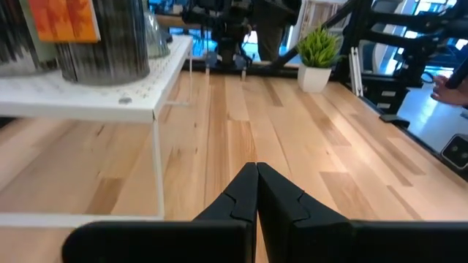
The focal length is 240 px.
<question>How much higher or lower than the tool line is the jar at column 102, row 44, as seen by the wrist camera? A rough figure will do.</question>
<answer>Up 2 inches</answer>
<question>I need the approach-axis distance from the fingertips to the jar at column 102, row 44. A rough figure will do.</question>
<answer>5 inches</answer>
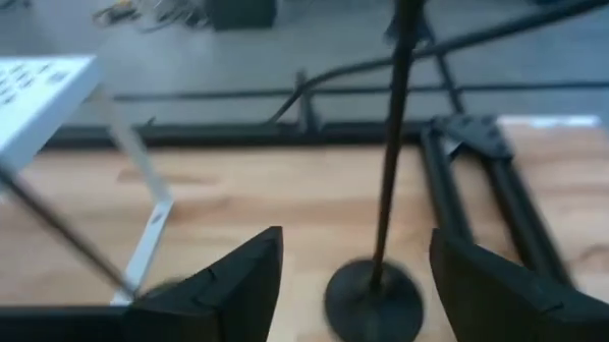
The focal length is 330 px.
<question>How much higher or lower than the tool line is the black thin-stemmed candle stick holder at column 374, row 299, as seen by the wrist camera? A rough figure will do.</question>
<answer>Down 4 inches</answer>
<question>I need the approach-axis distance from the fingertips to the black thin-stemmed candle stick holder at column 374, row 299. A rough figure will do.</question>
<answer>4 inches</answer>
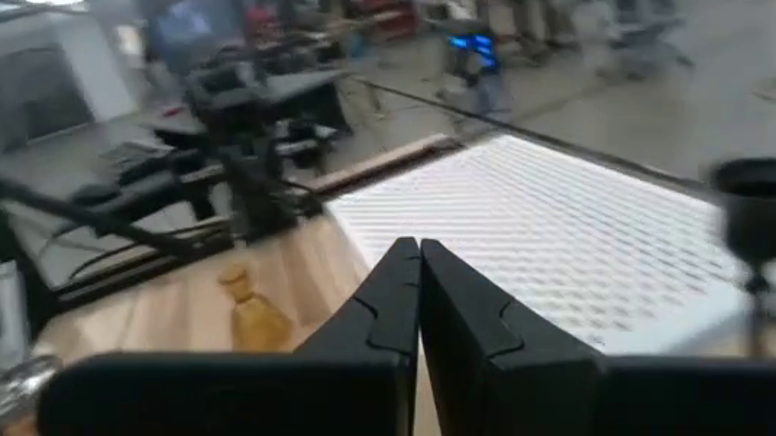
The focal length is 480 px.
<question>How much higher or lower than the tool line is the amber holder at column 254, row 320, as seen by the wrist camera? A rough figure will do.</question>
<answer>Down 11 inches</answer>
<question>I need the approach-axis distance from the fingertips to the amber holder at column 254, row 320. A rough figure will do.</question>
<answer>13 inches</answer>
